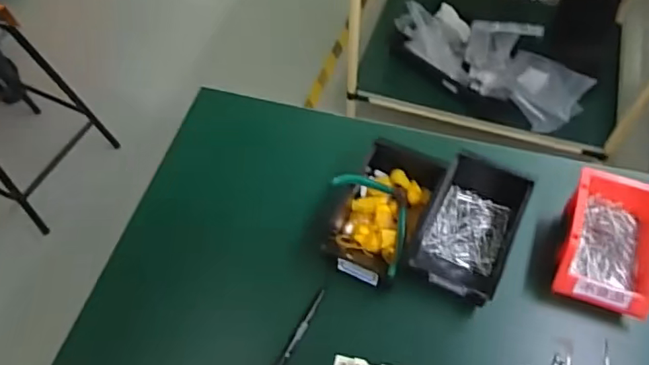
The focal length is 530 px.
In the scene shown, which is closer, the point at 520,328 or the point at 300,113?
the point at 520,328

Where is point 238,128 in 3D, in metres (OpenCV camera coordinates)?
(-0.131, -0.082, 0.800)

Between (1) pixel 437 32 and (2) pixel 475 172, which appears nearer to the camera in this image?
(2) pixel 475 172

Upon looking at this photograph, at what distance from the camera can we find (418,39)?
173.4cm

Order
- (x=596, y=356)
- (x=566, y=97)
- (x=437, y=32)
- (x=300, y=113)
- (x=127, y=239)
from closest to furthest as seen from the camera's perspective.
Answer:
(x=596, y=356) → (x=127, y=239) → (x=300, y=113) → (x=566, y=97) → (x=437, y=32)

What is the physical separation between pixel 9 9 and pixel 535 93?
2.339 meters

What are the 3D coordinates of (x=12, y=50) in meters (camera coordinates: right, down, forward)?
(-1.140, -0.481, 1.918)

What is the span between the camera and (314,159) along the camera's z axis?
82.8cm

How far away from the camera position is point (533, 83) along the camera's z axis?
165.9cm

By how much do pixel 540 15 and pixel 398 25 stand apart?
0.575m

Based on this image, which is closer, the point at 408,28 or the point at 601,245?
the point at 601,245

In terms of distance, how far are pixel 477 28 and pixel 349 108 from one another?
19.23 inches

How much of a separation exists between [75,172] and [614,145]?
1.794 metres

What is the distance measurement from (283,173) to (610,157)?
4.099ft

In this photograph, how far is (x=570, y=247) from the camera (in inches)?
24.82

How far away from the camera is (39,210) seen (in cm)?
175.4

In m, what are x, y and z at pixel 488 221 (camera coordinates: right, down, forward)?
(0.220, 0.053, 0.708)

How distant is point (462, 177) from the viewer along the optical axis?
770 millimetres

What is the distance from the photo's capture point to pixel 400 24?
5.785 feet

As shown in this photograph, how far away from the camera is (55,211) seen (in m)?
1.833

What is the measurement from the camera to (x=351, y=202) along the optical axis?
2.294ft

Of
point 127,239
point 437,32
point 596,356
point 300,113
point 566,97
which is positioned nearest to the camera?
point 596,356

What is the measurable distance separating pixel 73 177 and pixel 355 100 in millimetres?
1031
